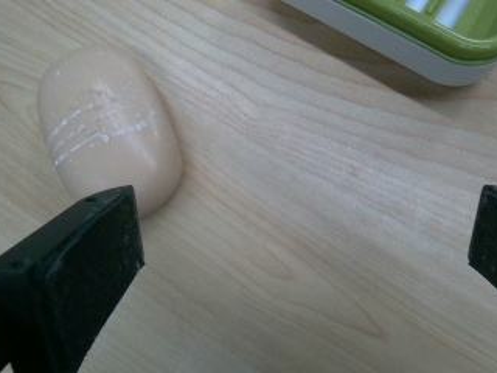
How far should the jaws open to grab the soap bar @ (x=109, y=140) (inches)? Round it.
2 inches

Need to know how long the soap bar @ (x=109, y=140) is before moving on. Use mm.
87 millimetres

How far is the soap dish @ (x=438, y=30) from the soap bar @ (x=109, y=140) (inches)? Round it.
6 inches

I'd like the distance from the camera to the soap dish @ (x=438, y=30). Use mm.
138 millimetres

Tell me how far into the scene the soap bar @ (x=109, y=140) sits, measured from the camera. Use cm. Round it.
15 centimetres

